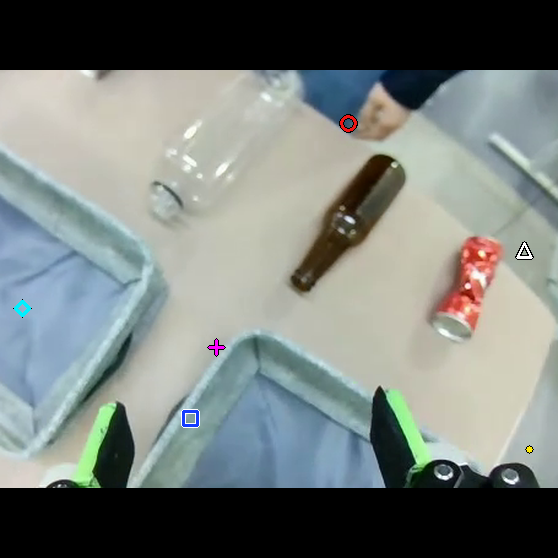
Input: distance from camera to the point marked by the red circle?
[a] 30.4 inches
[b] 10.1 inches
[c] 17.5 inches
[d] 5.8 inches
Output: [a] 30.4 inches
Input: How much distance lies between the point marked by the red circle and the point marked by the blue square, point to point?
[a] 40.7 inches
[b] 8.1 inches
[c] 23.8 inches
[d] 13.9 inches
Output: [c] 23.8 inches
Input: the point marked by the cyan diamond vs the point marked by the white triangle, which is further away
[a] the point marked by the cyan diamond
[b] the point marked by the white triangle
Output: [b] the point marked by the white triangle
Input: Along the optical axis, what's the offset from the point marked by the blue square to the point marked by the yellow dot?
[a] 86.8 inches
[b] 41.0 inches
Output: [b] 41.0 inches
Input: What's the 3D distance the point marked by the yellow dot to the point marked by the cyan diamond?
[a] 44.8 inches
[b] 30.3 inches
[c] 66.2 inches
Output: [c] 66.2 inches
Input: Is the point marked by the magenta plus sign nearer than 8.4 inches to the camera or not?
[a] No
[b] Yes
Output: [a] No
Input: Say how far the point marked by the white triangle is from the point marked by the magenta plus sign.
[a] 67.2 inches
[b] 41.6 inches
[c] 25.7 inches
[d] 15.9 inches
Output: [a] 67.2 inches
